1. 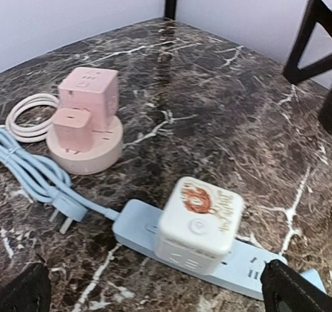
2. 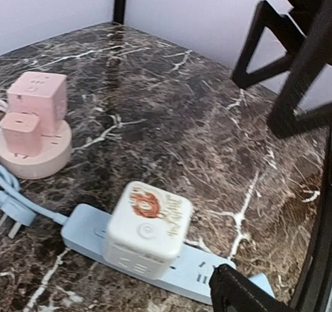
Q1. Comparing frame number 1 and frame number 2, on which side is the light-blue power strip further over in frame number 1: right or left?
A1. right

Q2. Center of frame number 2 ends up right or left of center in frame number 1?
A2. right

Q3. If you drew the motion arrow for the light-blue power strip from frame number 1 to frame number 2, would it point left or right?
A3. left

